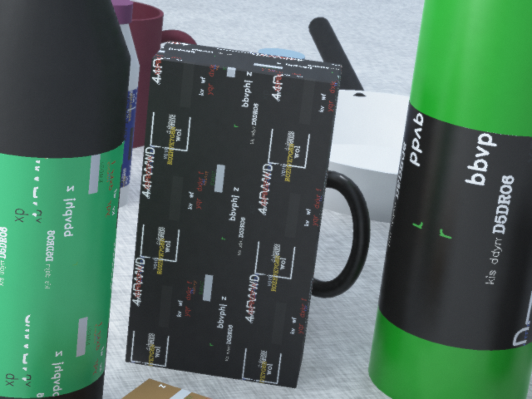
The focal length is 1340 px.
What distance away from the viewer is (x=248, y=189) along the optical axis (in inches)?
26.72

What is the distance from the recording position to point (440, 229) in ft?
2.208

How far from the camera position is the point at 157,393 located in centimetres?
60.6

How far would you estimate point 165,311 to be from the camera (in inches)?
27.75

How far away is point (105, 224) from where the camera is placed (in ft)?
1.905

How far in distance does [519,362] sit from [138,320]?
7.92 inches

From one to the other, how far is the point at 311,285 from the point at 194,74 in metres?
0.133

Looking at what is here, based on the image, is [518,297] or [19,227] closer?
[19,227]

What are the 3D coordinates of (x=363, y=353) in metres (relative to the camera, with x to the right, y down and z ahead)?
(0.056, 0.088, 0.762)

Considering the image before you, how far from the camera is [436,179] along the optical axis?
669 millimetres

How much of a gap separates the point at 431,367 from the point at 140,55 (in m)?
0.457

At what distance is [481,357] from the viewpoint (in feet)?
2.260

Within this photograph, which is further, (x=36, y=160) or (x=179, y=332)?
(x=179, y=332)

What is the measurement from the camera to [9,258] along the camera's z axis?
0.562 meters

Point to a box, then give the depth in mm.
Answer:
(230,211), 684 mm

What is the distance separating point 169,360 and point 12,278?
167 mm

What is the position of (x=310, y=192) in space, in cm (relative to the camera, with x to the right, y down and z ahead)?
(2.2, -0.4, 67.6)

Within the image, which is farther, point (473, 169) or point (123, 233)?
point (123, 233)
